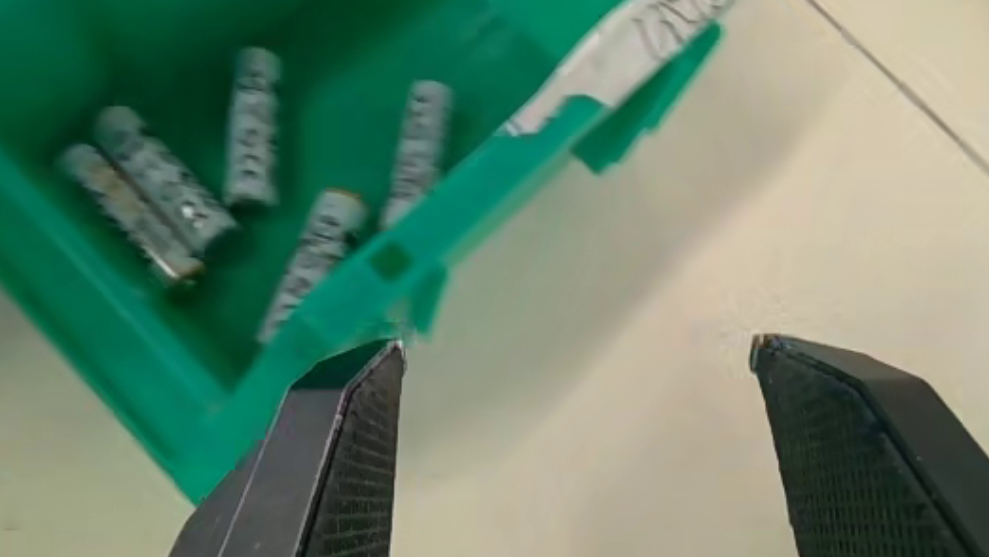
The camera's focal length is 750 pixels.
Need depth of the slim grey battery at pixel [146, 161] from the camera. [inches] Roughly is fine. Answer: 8 in
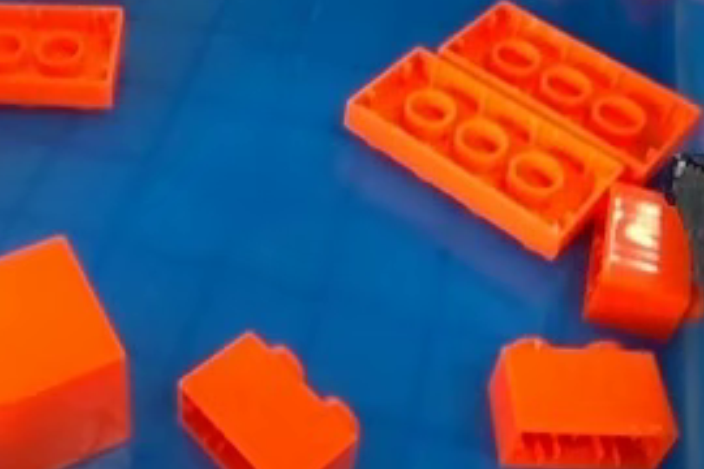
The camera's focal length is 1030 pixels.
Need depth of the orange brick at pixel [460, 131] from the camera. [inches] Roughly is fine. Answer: 9 in
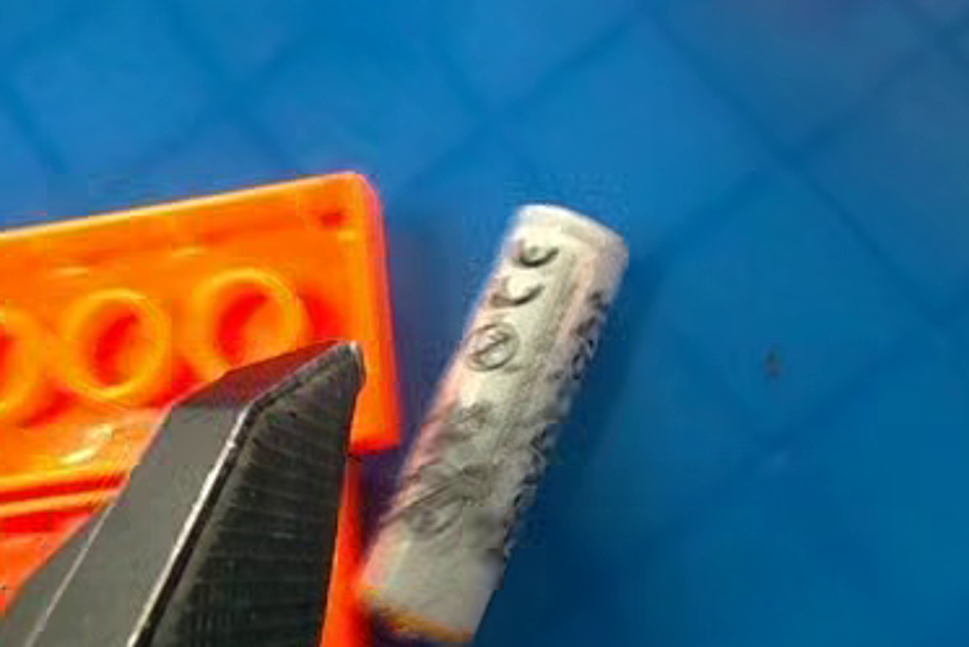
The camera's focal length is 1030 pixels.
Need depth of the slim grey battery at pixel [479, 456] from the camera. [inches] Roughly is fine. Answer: 4 in
